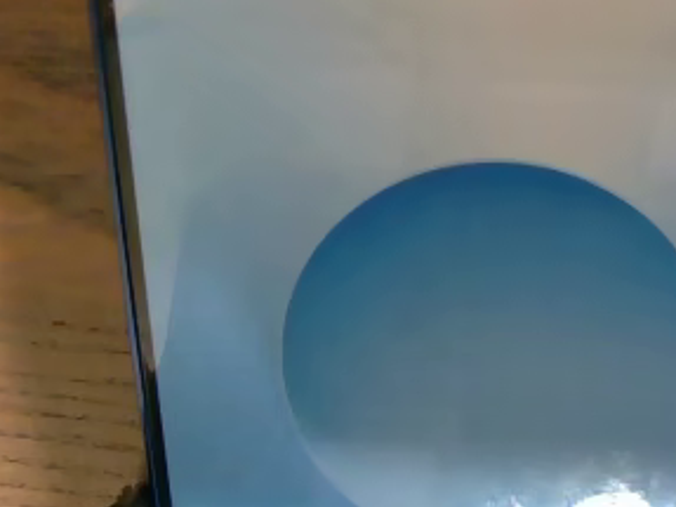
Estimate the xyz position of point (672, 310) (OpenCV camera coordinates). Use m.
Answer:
(0.033, 0.006, 0.071)

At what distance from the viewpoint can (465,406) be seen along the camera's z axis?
3.09 inches

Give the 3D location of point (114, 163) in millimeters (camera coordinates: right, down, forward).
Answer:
(-23, -9, 85)

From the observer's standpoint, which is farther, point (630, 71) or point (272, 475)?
point (272, 475)

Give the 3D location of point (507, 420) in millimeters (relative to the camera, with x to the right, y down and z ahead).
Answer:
(18, 18, 78)

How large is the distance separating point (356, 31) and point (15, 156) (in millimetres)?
40

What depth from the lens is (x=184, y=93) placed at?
0.074m

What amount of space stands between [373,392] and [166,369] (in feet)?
0.072

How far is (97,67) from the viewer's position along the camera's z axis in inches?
3.24

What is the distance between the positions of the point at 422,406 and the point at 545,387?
1.3 centimetres

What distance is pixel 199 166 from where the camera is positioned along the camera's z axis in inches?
3.01

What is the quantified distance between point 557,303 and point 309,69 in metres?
0.032

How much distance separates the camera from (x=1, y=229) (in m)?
0.090

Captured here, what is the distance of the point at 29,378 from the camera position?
0.097 meters

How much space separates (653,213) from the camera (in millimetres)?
69

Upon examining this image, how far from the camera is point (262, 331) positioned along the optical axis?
0.081 metres

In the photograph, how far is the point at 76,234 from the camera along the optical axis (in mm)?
89
